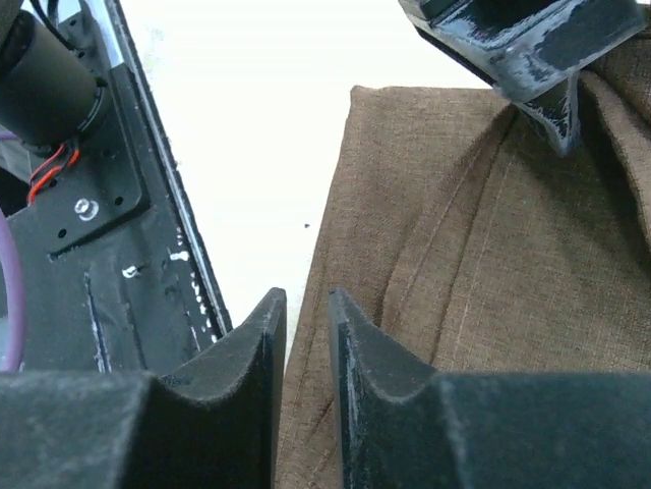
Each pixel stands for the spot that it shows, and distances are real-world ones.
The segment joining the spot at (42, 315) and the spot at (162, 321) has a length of 7.8 centimetres.
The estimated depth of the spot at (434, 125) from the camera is 23.3 centimetres.
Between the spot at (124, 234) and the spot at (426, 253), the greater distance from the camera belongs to the spot at (124, 234).
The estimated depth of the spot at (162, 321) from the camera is 22.8 centimetres.
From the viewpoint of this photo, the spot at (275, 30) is 29.2 centimetres away.
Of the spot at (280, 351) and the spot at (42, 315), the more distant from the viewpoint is the spot at (42, 315).
